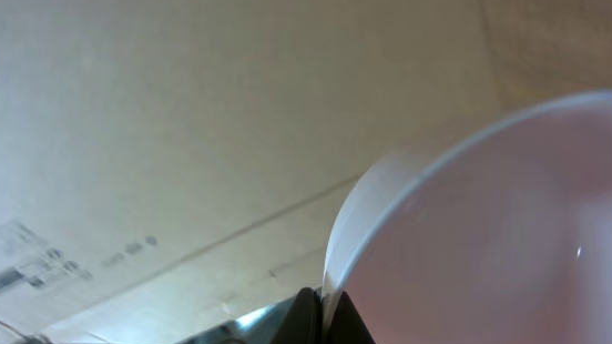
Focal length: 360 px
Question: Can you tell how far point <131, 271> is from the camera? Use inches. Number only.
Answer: 17.8

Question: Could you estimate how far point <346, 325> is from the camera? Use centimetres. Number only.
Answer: 7.0

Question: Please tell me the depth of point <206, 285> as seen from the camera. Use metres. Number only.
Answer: 0.476

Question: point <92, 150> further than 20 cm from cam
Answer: Yes.

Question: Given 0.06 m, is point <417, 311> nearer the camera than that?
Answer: No.

